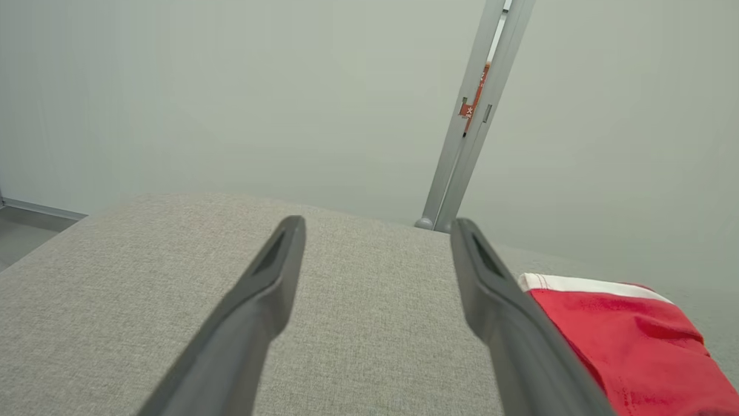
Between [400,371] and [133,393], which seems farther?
[400,371]

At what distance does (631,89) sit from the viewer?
655 millimetres

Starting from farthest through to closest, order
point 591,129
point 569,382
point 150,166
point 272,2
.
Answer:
point 150,166
point 591,129
point 272,2
point 569,382

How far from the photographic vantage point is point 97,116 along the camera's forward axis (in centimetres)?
72.5

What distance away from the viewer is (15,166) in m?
0.78

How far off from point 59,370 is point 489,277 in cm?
26.7

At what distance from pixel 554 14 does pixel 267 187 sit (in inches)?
24.75

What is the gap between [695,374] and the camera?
0.25 meters

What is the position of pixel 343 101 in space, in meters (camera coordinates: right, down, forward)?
(-0.050, -0.204, 0.694)

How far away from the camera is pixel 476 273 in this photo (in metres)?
0.09

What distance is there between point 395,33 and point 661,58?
18.69 inches

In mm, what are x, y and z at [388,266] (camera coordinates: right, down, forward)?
(18, 59, 367)

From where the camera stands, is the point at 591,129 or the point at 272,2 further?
the point at 591,129

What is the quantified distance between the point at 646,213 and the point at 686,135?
0.17 metres

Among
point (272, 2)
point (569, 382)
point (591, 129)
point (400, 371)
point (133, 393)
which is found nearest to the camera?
point (569, 382)

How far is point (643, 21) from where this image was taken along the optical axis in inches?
23.96

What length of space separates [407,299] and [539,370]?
0.26 m

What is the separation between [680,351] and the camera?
274 mm

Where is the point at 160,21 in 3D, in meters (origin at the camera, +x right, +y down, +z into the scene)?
(-0.382, -0.342, 0.645)

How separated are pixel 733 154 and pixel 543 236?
0.39 metres

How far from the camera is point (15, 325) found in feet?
0.78

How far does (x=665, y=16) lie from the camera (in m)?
0.60
